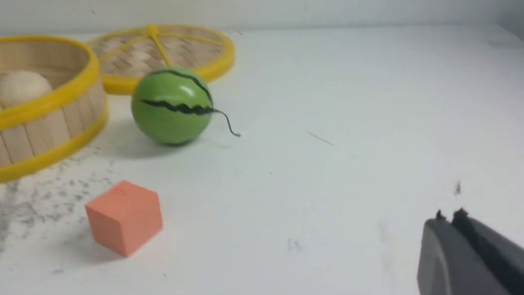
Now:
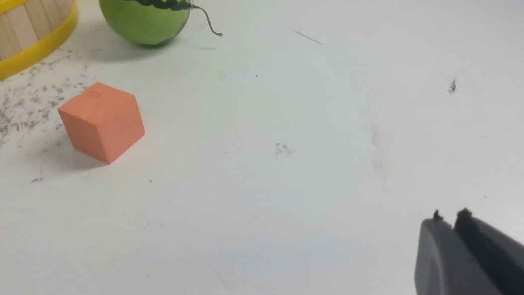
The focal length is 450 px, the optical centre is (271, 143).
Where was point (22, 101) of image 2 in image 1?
[49, 194]
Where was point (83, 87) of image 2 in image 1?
[109, 182]
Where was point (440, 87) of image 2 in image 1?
[445, 189]
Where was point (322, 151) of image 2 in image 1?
[333, 250]
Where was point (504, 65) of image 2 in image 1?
[507, 170]
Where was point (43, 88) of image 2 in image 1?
[71, 182]
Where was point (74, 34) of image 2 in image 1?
[104, 132]
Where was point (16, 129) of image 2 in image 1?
[41, 220]
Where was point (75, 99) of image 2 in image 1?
[102, 197]
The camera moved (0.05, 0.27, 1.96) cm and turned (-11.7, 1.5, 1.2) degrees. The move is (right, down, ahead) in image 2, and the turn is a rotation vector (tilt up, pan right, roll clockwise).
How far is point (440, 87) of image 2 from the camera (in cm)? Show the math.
In image 1: (445, 189)
Lens distortion: small
With the camera's turn undone = (445, 189) rotated by (11.7, -1.5, -1.2) degrees = (432, 93)
Disparity in x = 432 - 440 = -8 px, too small to triangulate
Depth ≈ 35.9 cm
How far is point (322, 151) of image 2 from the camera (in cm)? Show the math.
In image 1: (333, 250)
Lens distortion: small
With the camera's turn undone = (333, 250) rotated by (11.7, -1.5, -1.2) degrees = (321, 155)
Disparity in y = 155 - 151 = 4 px, too small to triangulate
Depth ≈ 30.9 cm
